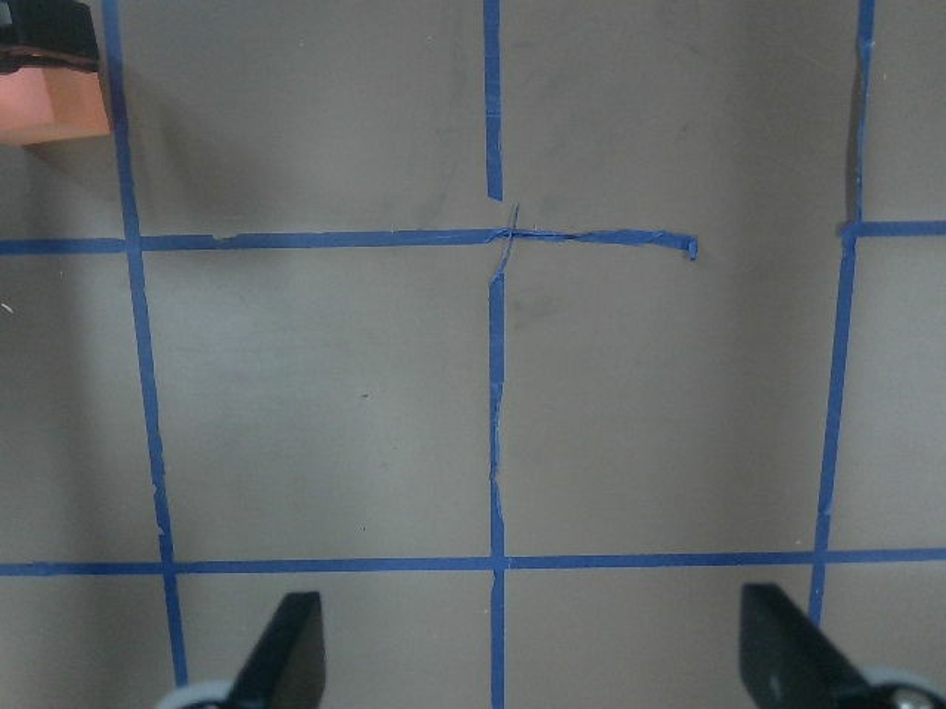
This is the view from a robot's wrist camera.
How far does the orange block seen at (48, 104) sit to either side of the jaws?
25.6 centimeters to the left
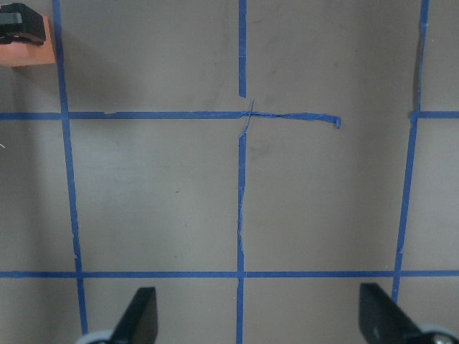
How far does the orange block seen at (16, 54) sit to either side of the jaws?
26.2 centimeters to the left
